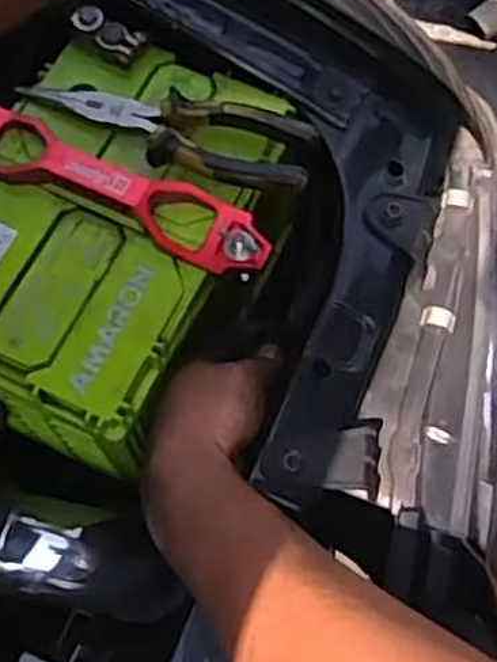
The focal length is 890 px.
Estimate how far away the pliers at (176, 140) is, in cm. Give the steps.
Edge pixels: (18, 90), (306, 182)
Real size across the view: about 19.3 cm
Apparent size = sqrt((306 - 18)^2 + (182 - 90)^2) = 302 px
Distance from the camera = focal length * real size / apparent size = 890 * 19.3 / 302 = 56.9 cm
